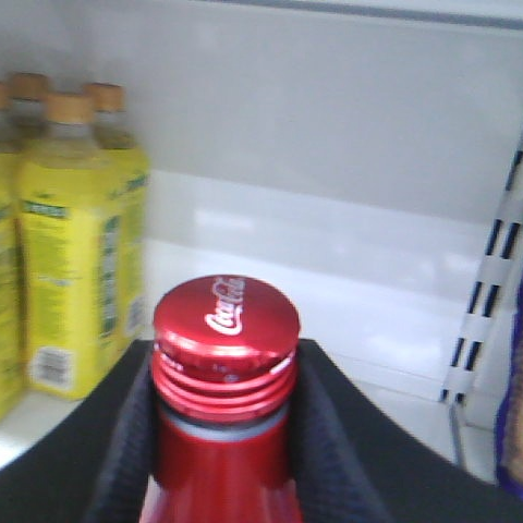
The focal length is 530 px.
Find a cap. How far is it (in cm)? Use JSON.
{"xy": [226, 327], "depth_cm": 9.1}
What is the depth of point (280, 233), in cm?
43.5
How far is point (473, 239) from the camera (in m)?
0.39
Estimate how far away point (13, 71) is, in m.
0.46
